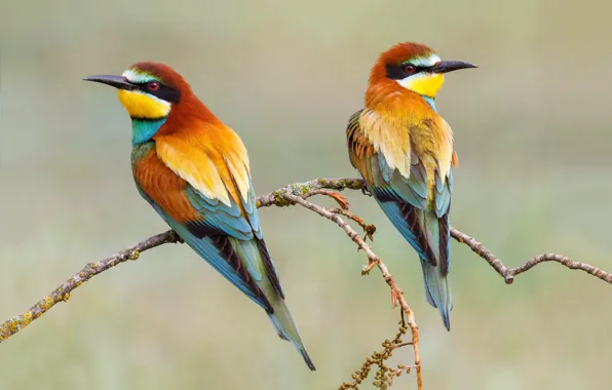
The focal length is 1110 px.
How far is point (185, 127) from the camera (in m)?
0.770
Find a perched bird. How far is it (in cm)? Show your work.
Location: (201, 183)
Edges: (134, 66), (309, 367)
Size in the image = sqrt((309 - 134)^2 + (367 - 66)^2) = 348 px
Actual size: about 24.0 cm
Distance = focal length * actual size / size in the image = 1110 * 24.0 / 348 = 76.6 cm
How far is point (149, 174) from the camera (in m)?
0.790
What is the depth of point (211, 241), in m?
0.748
